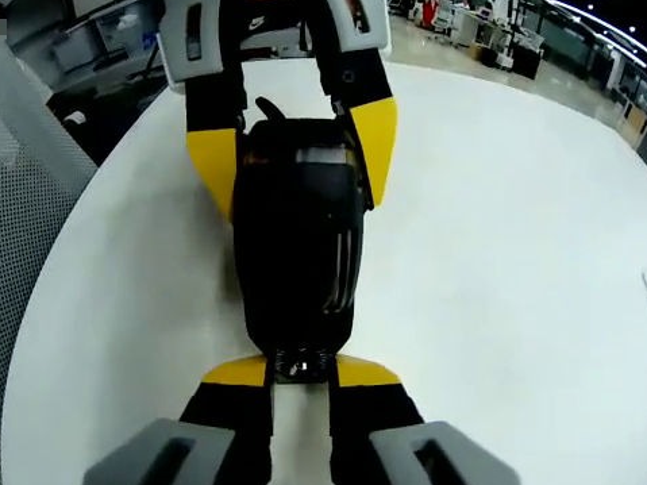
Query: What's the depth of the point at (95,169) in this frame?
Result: 21.2 cm
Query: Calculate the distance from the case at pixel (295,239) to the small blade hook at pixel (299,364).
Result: 5.3 cm
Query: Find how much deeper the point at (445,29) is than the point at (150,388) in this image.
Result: 344.5 cm
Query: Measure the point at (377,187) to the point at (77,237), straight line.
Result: 21.6 cm
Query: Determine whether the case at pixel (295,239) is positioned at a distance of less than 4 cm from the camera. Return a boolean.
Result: False
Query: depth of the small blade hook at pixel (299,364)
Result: 10.6 cm
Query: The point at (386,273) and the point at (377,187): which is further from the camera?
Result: The point at (386,273)
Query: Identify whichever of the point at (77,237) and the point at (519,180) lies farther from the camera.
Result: The point at (519,180)
